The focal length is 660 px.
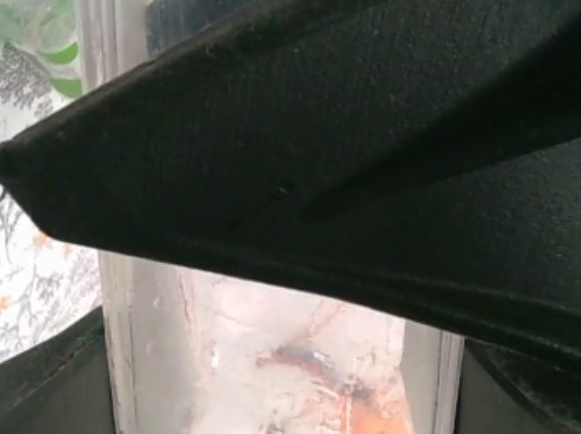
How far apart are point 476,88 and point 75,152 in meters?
0.04

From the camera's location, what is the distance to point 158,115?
6.9cm

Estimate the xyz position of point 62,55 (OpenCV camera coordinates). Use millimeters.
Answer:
(-127, -90, 363)

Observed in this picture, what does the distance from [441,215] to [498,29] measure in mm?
20

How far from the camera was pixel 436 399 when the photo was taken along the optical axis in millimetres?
106

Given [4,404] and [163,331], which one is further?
[163,331]

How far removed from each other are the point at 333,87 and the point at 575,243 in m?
0.03

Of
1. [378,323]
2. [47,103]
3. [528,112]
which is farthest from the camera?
[47,103]

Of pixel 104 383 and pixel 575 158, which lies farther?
pixel 104 383

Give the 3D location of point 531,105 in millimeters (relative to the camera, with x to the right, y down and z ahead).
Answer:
(24, -11, 64)

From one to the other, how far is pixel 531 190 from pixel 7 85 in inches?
15.73

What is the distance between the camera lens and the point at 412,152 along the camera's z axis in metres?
0.07

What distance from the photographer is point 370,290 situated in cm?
7.7

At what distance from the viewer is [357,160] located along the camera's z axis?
0.07m

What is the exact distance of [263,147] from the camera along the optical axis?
69 millimetres

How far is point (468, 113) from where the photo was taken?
0.214 ft

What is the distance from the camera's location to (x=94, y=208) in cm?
7.3

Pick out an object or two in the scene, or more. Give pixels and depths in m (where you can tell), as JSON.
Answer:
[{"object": "clear ribbed bottle", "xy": [258, 301]}, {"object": "green-tinted bottle", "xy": [34, 10], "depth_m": 0.361}]
